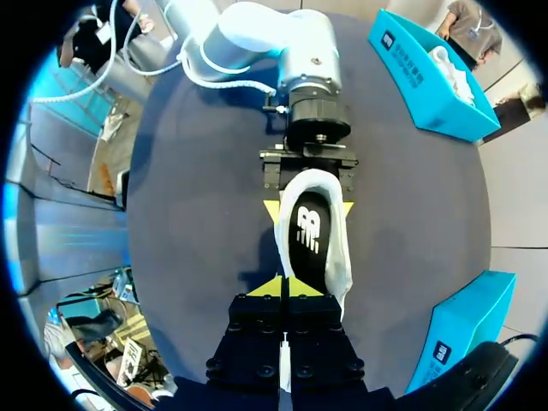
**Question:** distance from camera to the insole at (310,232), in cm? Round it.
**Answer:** Roughly 23 centimetres.

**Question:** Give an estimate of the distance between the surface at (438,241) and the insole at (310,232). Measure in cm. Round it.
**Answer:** Straight line: 29 centimetres.

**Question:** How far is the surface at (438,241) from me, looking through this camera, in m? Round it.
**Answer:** Depth: 0.27 metres.

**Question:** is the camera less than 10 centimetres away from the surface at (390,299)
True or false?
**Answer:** False

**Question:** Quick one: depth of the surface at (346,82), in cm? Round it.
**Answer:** Its depth is about 30 centimetres.

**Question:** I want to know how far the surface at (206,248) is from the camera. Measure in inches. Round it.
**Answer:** 11 inches.

